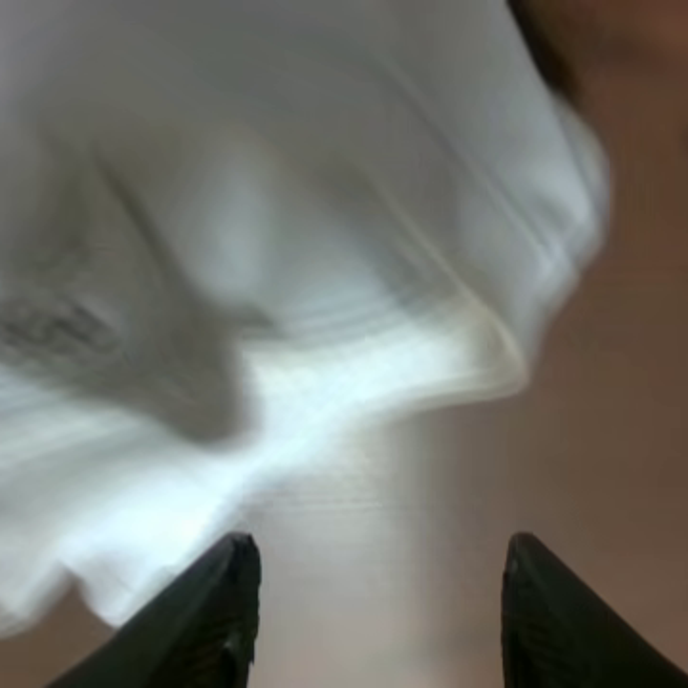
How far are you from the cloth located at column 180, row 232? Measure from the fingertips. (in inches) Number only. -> 3.5
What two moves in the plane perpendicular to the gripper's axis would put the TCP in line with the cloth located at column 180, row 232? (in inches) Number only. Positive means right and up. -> (-1.7, 1.3)
